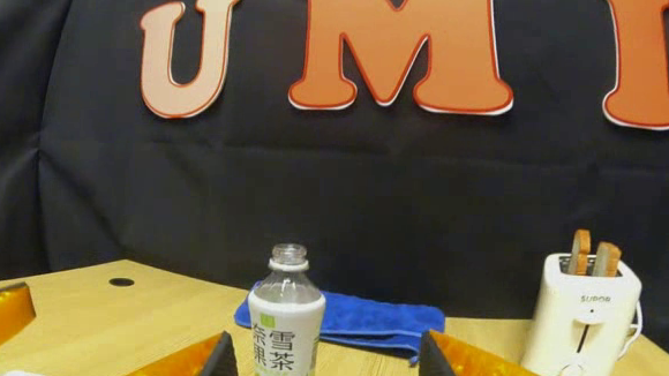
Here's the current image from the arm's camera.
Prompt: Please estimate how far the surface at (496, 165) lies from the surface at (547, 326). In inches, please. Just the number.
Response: 9.8

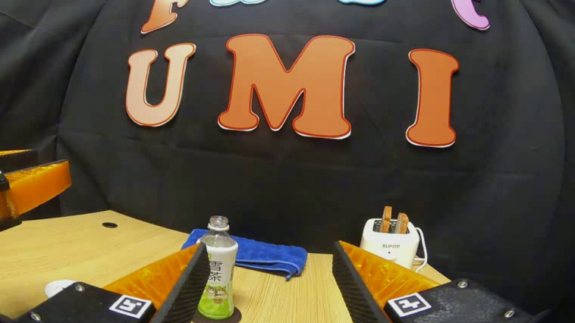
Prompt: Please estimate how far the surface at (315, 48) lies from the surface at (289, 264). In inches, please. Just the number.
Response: 23.0

